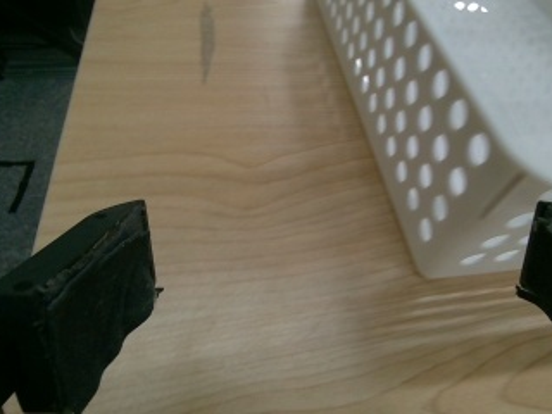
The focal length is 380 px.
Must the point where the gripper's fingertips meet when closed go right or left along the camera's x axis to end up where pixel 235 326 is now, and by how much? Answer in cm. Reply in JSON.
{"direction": "left", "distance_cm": 3.2}

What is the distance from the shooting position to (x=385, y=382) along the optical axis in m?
0.131

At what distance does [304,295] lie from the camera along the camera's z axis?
0.148 metres

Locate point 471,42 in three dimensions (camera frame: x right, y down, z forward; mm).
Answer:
(142, -119, 262)

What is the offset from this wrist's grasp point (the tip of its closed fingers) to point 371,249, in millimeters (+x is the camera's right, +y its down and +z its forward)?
(25, 16, 51)

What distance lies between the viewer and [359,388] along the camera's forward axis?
130 millimetres

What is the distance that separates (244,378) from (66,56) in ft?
3.786

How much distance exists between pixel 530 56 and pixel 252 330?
0.274 metres

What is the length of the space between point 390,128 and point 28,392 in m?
0.153

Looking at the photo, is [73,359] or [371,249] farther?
[371,249]

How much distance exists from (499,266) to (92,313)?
0.148 meters

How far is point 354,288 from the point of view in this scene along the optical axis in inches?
5.94

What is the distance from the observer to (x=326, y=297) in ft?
0.487

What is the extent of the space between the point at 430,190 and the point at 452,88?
38 mm

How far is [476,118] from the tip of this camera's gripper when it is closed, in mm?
51

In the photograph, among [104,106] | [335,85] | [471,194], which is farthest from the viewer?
[335,85]

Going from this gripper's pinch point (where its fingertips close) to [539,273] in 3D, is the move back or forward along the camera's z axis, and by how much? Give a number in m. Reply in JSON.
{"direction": "back", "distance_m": 0.030}

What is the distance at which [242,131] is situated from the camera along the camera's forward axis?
7.79 inches

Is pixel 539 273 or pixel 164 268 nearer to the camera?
pixel 539 273

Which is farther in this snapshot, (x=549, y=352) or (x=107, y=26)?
(x=107, y=26)

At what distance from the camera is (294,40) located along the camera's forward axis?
24.9 cm

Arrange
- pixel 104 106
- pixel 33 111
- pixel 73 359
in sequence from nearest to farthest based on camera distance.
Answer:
pixel 73 359 → pixel 104 106 → pixel 33 111

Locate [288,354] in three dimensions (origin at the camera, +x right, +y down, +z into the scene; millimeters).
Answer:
(5, 53, 135)

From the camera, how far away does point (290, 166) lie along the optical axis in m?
0.186

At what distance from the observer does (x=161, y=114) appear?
0.201 meters

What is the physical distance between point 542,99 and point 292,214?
0.623 feet

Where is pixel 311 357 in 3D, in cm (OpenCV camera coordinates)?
(1.3, 5.5, 13.5)
